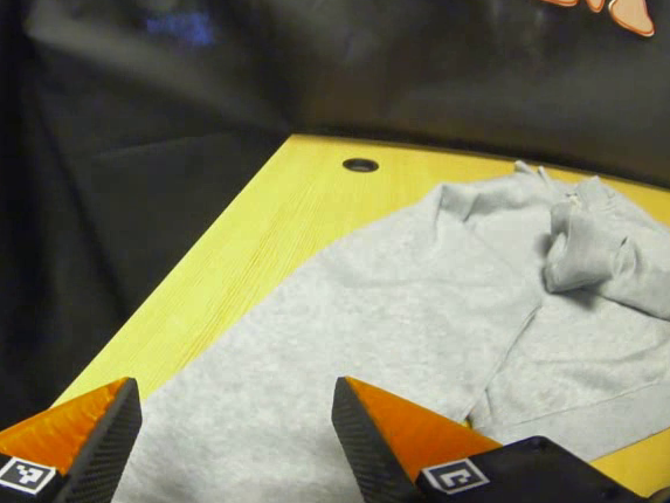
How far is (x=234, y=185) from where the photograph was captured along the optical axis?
631mm

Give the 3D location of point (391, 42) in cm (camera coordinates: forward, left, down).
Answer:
(47.6, -10.4, -34.4)

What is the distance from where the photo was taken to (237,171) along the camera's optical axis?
2.032 ft

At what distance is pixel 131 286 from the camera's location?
0.665m

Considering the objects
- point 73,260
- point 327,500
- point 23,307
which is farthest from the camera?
point 73,260

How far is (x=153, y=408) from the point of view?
0.591 feet

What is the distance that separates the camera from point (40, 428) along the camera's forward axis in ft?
0.249

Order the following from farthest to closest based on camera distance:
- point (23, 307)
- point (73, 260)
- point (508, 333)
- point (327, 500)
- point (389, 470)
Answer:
point (73, 260)
point (23, 307)
point (508, 333)
point (327, 500)
point (389, 470)

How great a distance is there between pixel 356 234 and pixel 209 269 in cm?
14.3

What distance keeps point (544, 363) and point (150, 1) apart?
2.180 feet

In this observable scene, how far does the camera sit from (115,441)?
0.093 m

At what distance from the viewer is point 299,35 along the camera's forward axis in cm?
47.6

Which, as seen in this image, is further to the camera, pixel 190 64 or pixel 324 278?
pixel 190 64

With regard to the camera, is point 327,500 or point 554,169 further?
point 554,169

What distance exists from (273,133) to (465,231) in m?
0.389

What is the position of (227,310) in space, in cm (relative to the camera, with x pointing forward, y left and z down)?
(26.5, 7.8, 5.1)

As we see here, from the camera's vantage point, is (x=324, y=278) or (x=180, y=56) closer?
(x=324, y=278)

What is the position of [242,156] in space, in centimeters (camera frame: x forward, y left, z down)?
(60.7, 15.4, -18.6)

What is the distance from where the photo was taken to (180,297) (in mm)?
271

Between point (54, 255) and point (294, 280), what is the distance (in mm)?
474

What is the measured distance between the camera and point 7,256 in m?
0.381

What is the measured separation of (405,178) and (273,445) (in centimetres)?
41.4

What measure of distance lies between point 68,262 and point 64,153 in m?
0.217
